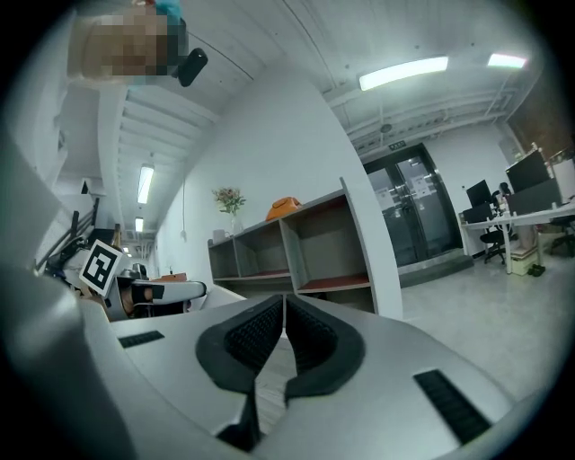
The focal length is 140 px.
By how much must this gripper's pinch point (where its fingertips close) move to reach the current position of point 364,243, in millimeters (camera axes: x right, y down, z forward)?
(225, -13, 245)

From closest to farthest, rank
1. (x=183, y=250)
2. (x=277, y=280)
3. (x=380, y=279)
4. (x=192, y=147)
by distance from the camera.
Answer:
(x=380, y=279) → (x=277, y=280) → (x=183, y=250) → (x=192, y=147)

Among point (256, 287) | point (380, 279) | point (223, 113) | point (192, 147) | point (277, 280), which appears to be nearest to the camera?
point (380, 279)

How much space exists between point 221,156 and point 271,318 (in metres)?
1.350

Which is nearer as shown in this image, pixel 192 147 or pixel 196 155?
pixel 196 155

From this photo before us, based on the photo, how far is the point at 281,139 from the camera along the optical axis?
70.1cm

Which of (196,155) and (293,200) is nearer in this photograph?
(293,200)

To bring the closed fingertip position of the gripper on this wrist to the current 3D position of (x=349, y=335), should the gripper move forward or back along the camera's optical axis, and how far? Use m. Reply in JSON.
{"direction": "back", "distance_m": 0.056}

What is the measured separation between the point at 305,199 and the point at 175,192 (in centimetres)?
251.6

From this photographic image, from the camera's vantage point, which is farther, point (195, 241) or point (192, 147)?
point (192, 147)

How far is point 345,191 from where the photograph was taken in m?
0.389

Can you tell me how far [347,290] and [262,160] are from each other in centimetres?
81.7

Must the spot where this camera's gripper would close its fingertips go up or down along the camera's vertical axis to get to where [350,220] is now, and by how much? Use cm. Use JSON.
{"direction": "up", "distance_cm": 8.6}

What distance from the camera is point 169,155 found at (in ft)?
5.407

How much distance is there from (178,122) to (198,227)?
5.057 ft

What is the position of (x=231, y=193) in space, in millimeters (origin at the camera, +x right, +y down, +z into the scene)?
(-300, -191, 690)

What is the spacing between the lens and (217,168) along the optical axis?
3.555 feet

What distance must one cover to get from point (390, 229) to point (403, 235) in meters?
0.331

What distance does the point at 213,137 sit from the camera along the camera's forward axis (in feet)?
4.155

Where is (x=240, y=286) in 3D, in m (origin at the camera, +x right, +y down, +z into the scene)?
(-0.308, 0.377, 0.830)

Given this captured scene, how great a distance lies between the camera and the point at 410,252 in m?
2.310

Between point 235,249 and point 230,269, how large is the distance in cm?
30.3

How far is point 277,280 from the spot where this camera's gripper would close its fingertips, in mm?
605

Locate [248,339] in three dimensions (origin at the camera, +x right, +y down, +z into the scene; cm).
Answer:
(-2.2, 6.3, 6.4)

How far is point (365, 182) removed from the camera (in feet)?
1.548

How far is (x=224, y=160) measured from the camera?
1034 mm

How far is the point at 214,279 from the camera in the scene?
79.9cm
